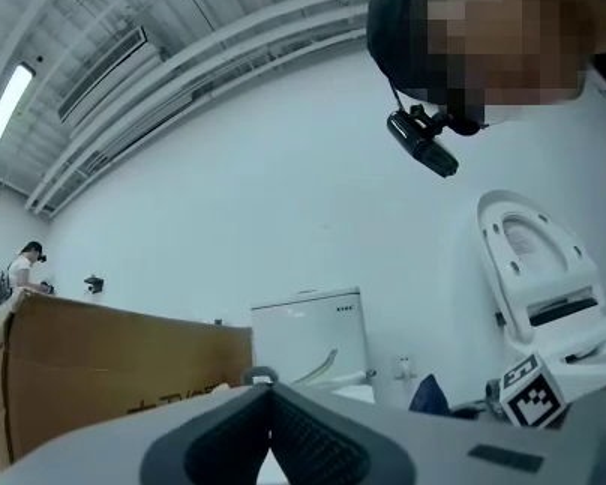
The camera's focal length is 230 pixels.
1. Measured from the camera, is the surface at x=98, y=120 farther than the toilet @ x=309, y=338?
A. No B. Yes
B
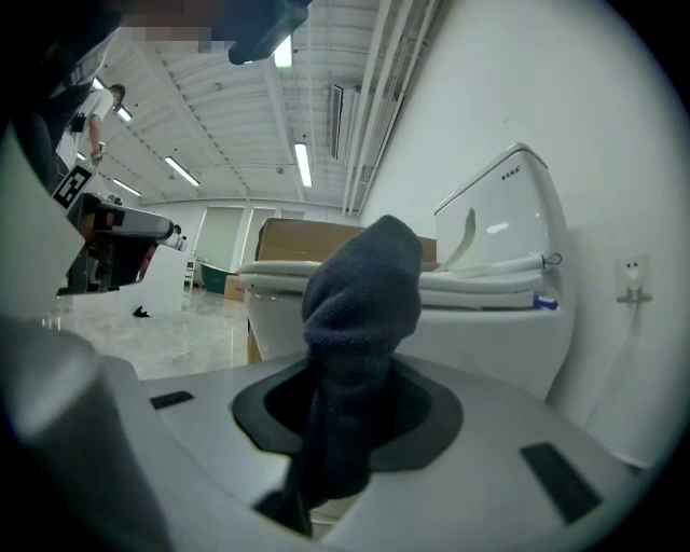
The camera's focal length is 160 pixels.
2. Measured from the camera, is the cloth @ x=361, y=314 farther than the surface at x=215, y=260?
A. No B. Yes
A
